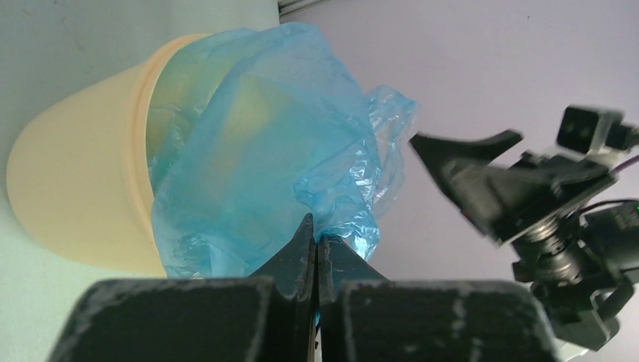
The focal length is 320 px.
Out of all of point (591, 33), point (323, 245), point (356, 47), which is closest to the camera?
point (323, 245)

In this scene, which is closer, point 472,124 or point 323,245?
point 323,245

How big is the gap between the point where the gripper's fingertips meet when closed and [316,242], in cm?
3.9

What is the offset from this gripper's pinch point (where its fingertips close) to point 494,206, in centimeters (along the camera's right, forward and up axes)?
(14.1, 10.9, -0.2)

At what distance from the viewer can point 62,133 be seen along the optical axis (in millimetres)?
271

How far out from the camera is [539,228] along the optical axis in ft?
0.94

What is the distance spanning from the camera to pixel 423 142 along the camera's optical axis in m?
0.32

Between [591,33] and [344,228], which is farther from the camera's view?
[591,33]

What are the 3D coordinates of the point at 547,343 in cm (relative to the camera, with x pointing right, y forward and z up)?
(2.1, 3.0, -1.5)

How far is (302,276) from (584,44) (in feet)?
2.69

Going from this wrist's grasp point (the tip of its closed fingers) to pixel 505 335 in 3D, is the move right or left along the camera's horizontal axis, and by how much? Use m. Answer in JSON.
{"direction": "right", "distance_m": 0.019}

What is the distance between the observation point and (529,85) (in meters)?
0.68

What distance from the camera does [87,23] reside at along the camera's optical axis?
1.359 feet

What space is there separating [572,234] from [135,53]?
0.59 meters

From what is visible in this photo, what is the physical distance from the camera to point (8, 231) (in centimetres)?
33.1

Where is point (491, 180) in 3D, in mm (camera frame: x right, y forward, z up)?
(133, 252, 1)

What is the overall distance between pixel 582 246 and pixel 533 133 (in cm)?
46.6

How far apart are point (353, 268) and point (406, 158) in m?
0.75

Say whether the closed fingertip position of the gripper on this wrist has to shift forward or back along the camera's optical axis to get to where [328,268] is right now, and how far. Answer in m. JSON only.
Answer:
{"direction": "back", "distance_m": 0.064}

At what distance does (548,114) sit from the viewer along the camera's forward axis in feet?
2.20

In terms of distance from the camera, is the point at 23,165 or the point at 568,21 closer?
the point at 23,165

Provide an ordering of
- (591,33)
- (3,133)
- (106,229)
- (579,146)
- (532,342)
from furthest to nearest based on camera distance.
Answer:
(591,33) > (3,133) > (579,146) > (106,229) > (532,342)

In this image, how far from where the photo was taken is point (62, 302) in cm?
36.7

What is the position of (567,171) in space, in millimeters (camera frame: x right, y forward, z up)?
(197, 256, 9)

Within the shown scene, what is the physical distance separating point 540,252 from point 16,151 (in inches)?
20.44

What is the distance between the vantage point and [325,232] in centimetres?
11.8

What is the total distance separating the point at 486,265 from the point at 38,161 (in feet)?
2.69
